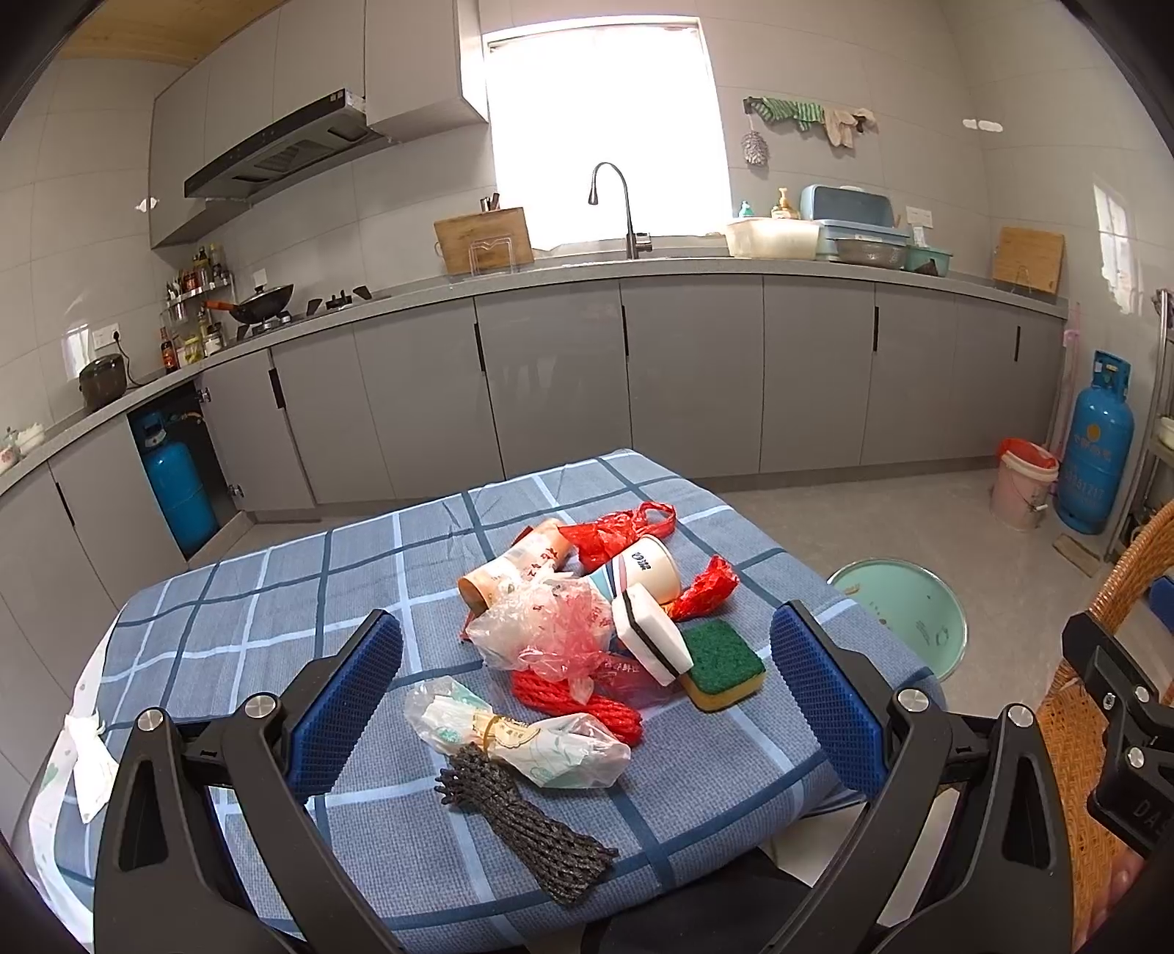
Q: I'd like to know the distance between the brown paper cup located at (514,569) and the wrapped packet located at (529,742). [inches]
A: 8.1 in
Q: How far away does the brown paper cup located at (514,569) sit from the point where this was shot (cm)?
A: 42.6 cm
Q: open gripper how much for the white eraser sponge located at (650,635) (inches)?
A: 1.3 in
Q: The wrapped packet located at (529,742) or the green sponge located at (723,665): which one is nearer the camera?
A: the wrapped packet
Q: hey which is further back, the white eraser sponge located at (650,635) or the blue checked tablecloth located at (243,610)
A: the blue checked tablecloth
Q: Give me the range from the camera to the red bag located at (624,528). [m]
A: 0.471 m
